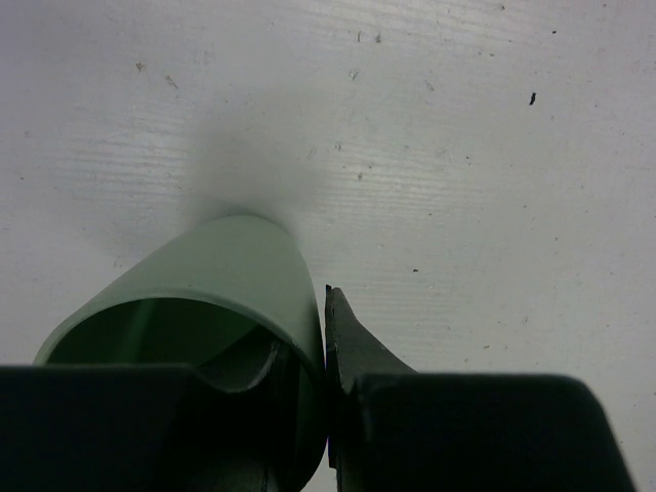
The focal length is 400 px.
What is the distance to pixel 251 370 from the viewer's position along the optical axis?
0.253ft

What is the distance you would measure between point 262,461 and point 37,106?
167 mm

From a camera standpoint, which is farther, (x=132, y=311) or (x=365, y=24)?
(x=365, y=24)

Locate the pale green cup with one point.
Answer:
(231, 272)

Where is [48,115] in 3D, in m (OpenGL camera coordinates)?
(-0.115, 0.054, -0.159)

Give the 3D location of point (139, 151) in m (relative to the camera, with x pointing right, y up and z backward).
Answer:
(-0.084, 0.042, -0.171)

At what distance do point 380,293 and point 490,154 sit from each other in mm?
92

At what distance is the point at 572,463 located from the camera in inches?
1.16

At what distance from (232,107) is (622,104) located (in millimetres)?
181

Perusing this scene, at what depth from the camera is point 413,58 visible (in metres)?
0.166

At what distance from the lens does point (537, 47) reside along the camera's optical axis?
17.1cm

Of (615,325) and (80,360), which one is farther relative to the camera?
(615,325)

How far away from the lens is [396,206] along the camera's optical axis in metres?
0.198

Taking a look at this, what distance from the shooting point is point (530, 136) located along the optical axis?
19.0 centimetres

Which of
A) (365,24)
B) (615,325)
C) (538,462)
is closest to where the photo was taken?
(538,462)

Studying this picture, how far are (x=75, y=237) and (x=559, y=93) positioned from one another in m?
0.234

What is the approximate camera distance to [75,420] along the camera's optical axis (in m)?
0.031

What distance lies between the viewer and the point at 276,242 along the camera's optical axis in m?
0.169
